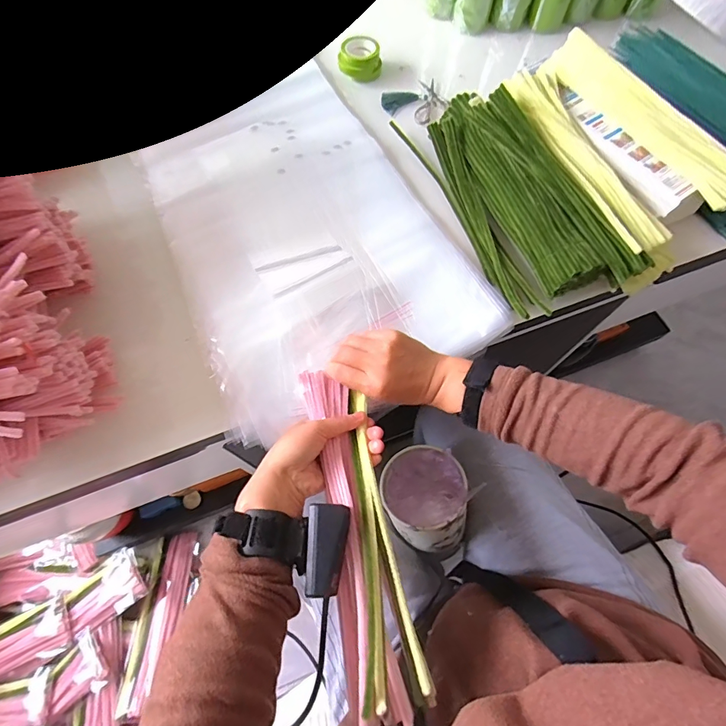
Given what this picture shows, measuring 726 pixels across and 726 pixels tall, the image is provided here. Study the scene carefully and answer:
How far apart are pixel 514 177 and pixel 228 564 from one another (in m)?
0.517

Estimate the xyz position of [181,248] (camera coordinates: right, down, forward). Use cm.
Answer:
(-22.6, -14.3, 51.1)

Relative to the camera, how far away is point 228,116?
2.077 feet

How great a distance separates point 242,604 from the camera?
291 mm

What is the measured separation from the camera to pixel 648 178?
51.7cm

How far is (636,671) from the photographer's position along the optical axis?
0.223 metres

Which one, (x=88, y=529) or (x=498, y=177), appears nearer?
(x=498, y=177)

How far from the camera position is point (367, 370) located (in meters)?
0.382

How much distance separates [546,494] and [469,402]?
0.215 meters

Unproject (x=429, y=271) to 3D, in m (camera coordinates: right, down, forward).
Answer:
(0.080, -0.111, 0.497)

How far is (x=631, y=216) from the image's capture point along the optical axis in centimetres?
46.9

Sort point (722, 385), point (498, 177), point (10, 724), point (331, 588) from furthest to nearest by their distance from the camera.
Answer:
1. point (722, 385)
2. point (10, 724)
3. point (498, 177)
4. point (331, 588)

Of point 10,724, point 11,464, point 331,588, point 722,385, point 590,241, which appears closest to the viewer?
point 331,588

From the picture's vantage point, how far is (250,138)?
0.607 meters

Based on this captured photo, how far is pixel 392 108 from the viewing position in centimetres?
63.7

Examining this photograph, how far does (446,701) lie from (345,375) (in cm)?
27.6

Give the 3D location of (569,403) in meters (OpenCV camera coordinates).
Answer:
(0.171, 0.034, 0.339)

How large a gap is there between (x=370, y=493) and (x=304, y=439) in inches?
3.05

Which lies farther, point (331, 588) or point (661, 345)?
point (661, 345)

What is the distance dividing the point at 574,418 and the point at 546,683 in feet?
0.596

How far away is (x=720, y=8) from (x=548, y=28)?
77.9cm

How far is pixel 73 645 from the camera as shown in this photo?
0.749 meters

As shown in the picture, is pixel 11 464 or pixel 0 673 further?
pixel 0 673
